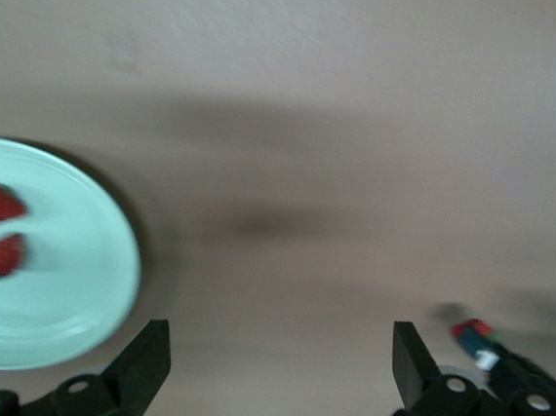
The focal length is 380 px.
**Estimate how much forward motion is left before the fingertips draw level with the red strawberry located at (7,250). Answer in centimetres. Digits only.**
13.0

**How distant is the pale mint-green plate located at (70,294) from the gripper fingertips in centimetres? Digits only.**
25.0

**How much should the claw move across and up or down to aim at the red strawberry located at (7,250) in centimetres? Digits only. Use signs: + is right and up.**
(-22.4, 0.0)

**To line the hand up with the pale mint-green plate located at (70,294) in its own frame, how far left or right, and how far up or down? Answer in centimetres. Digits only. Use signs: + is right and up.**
(-19.2, -4.4)

